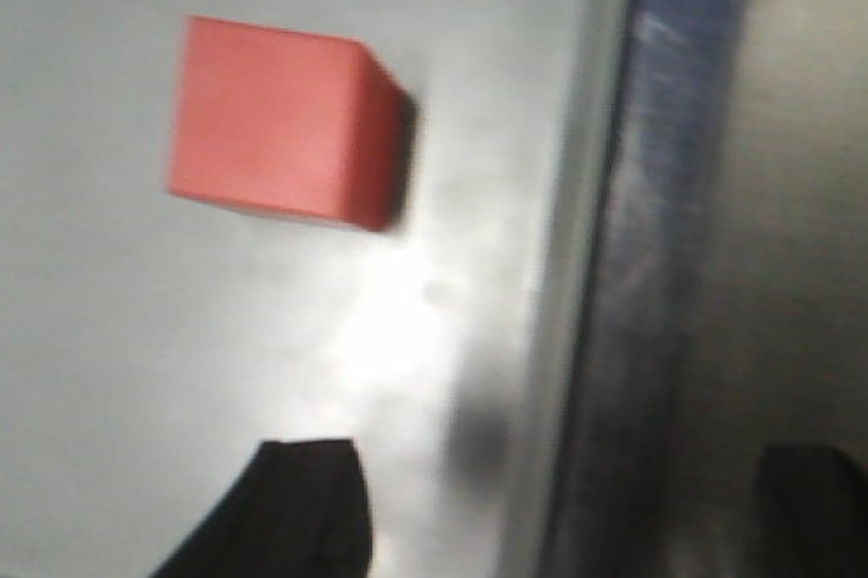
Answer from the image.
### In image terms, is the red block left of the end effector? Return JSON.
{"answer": true}

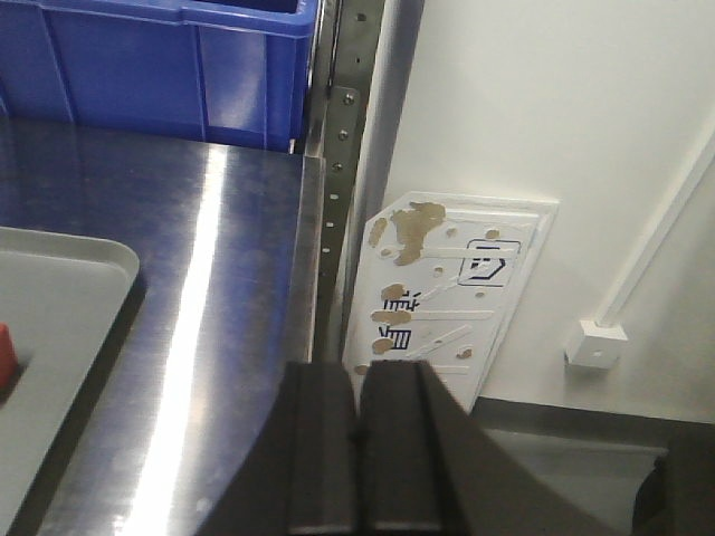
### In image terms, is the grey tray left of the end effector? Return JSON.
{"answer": true}

